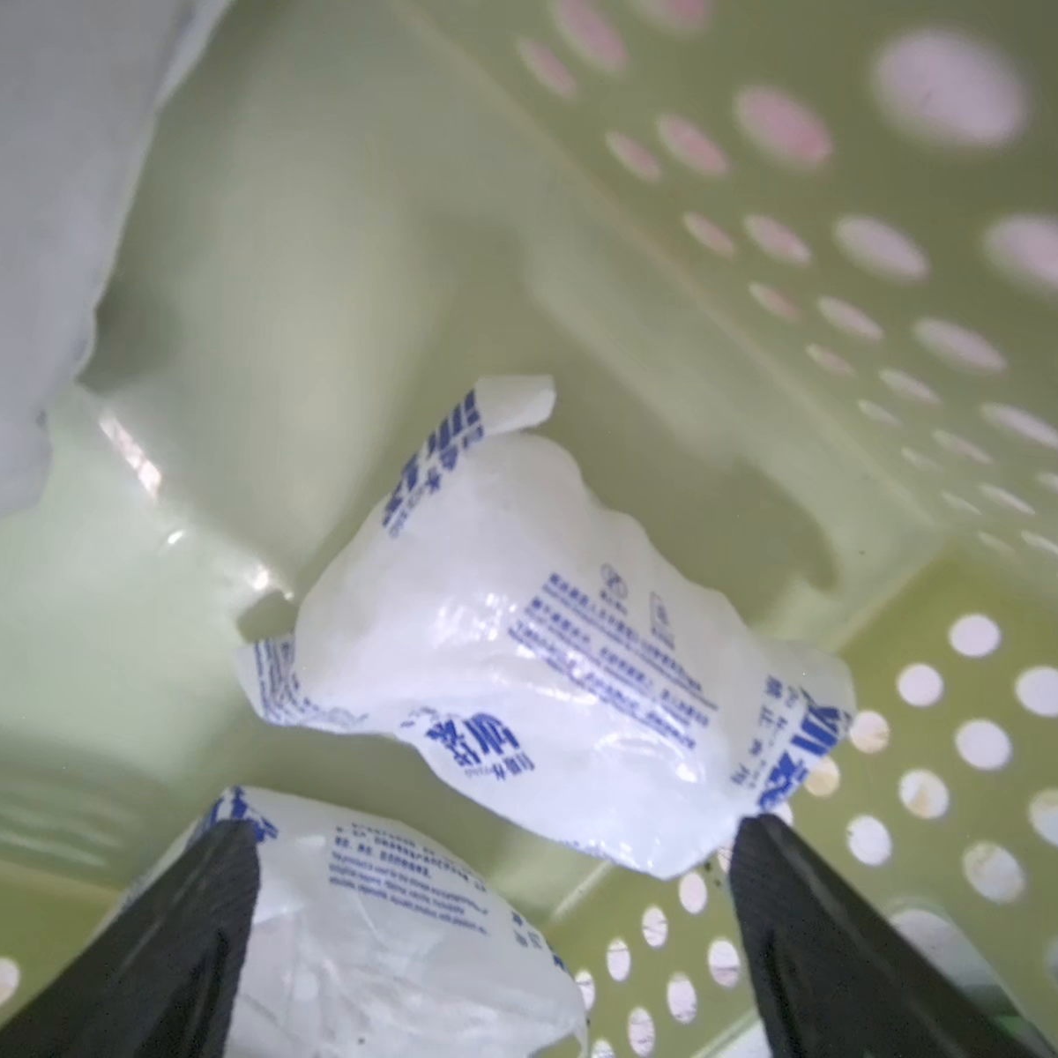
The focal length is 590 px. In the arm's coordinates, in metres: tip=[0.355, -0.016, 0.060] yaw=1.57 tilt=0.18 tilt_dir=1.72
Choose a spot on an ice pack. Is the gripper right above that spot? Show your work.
Ice pack: pixel (530, 677)
Where the gripper would land: (479, 760)
Error right in the image ≈ 0.007 m
Error up in the image ≈ 0.023 m
Image right, in the arm's axes = (cos(yaw), sin(yaw)) = (cos(1.57), sin(1.57)) = (0.001, 1.000)
Image up, in the arm's axes = (-sin(yaw), cos(yaw)) = (-1.000, 0.001)
Move = error right × image right + error up × image up = 0.007 × (0.001, 1.000) + 0.023 × (-1.000, 0.001) = (-0.023, 0.007) m
Goal = tip + move = (0.355, -0.016) + (-0.023, 0.007) = (0.332, -0.009) m
Length of the move = √((-0.023)² + 0.007²) = 0.024 m
Lined up (within 0.02 m)? 0.024 ≥ 0.02, so no
